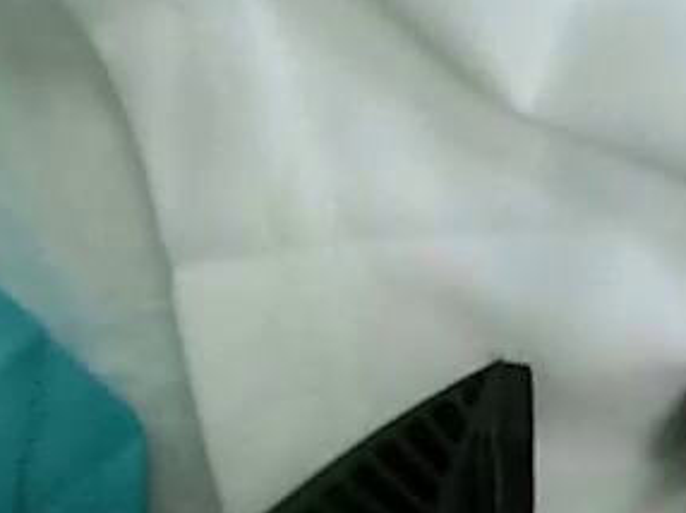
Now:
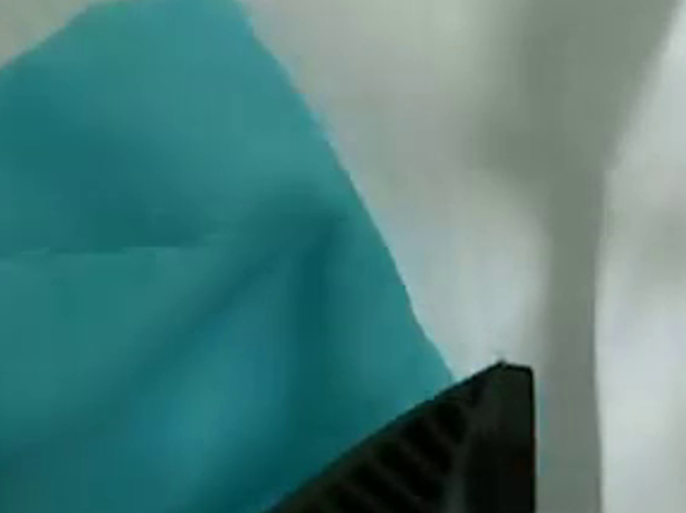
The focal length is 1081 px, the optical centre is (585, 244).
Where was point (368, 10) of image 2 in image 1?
out of view
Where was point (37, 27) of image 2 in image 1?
out of view
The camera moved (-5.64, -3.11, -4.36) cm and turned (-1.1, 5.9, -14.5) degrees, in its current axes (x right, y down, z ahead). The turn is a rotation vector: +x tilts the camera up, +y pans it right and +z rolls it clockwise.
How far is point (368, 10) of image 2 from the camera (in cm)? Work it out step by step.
Same point in image 1: out of view, so can't triangulate
Estimated depth ~ 15.8 cm
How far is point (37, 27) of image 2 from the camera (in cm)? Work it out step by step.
Same point in image 1: out of view, so can't triangulate
Estimated depth ~ 16.0 cm
